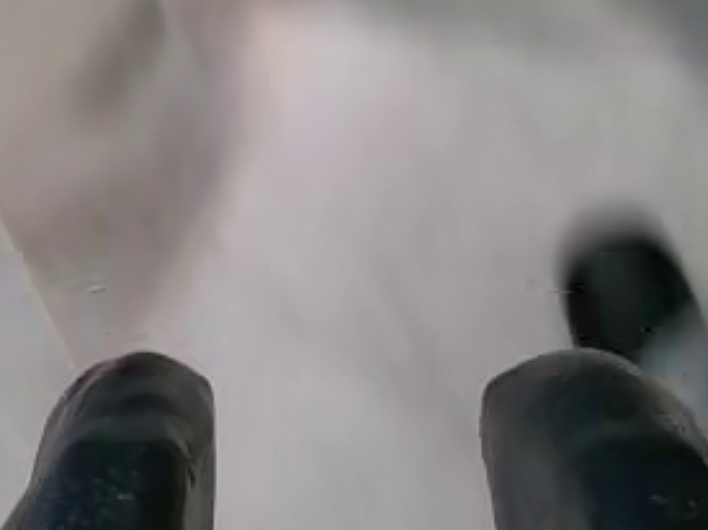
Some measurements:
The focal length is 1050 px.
In this picture, how far from the camera is point 477,232, in cm?
Answer: 64.5
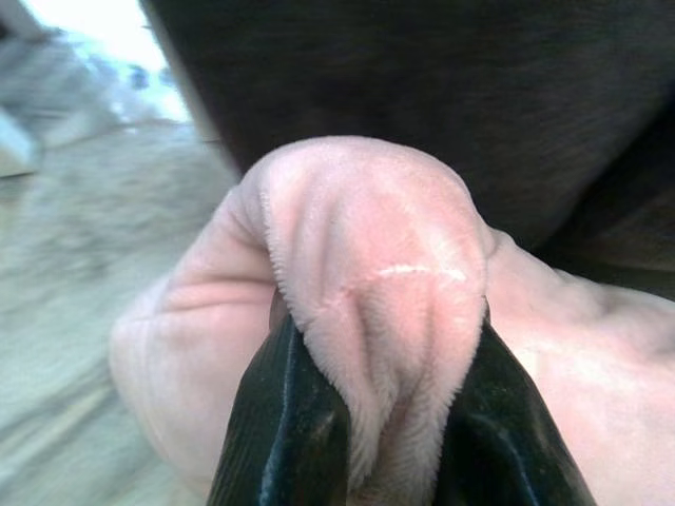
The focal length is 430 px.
In this picture, how far from the camera is point 69,256, in cm?
Answer: 53.8
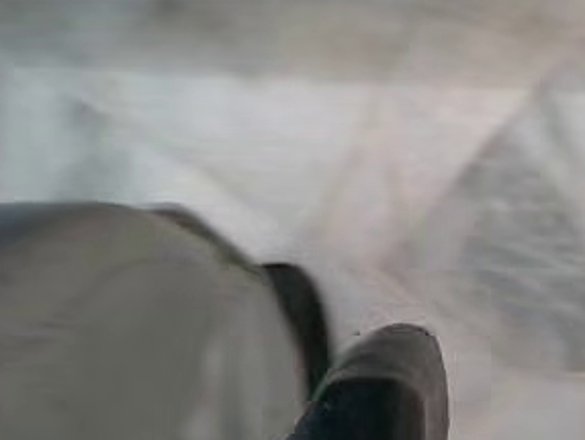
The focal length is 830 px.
In this picture, how far from the camera is point 381,146, in cm?
Answer: 62.1
